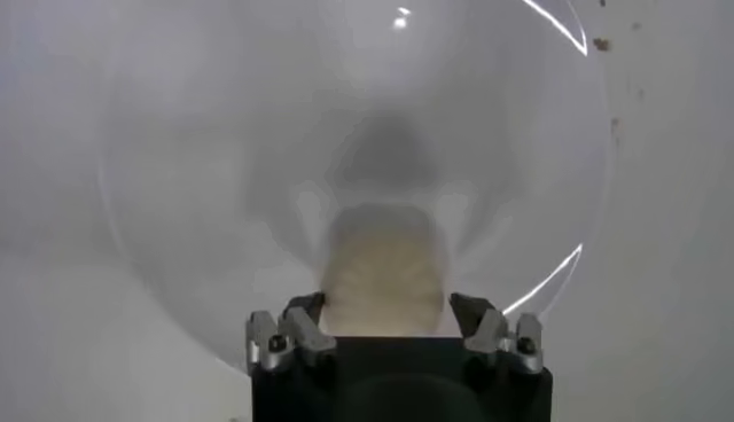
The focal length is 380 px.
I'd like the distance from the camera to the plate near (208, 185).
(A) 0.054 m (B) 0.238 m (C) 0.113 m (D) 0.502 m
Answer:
B
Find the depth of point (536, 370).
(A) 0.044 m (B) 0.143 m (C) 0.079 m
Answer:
B
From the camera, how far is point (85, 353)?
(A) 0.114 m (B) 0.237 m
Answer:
B
